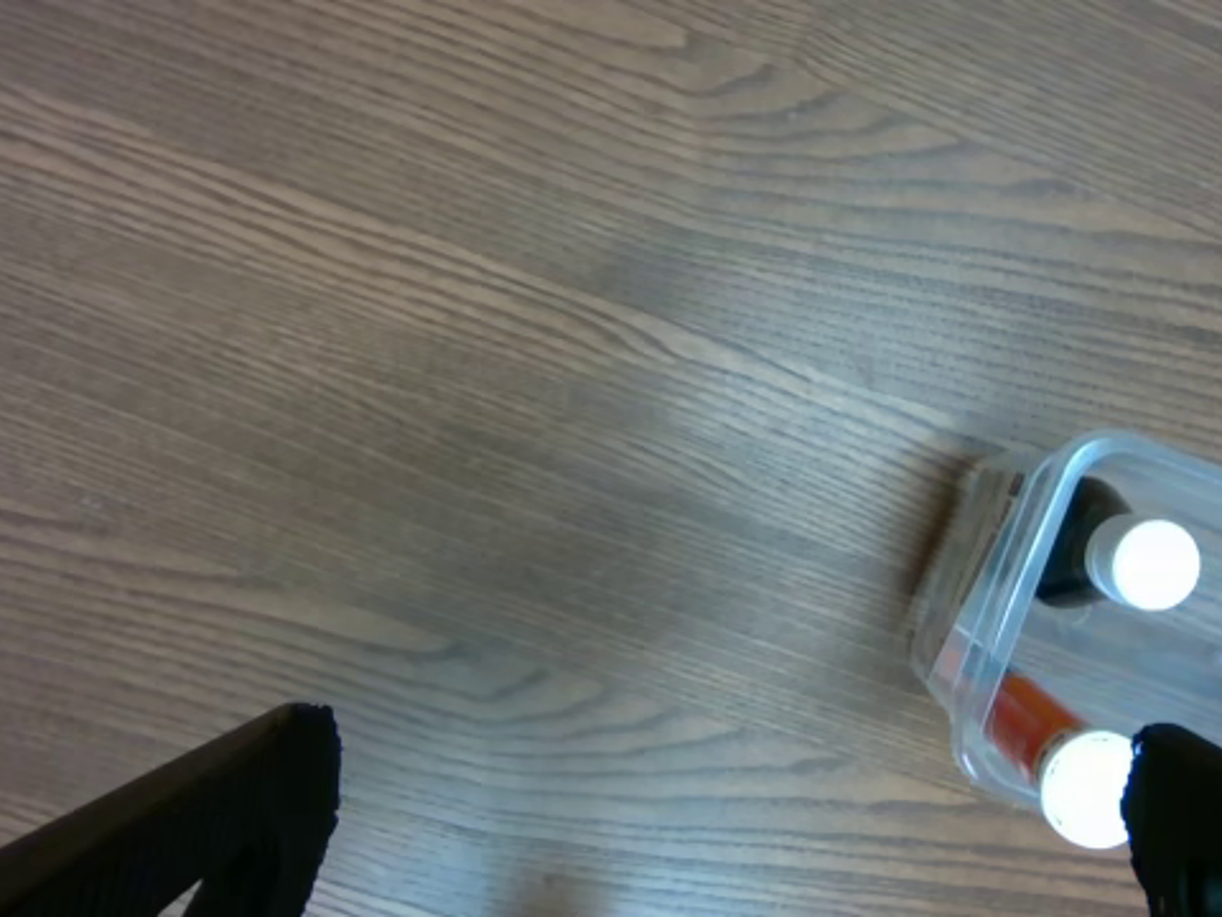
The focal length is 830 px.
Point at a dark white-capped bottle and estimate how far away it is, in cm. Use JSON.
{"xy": [1123, 559], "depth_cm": 26.3}
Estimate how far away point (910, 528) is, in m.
0.377
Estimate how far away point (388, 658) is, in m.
0.359
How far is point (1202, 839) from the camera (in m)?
0.081
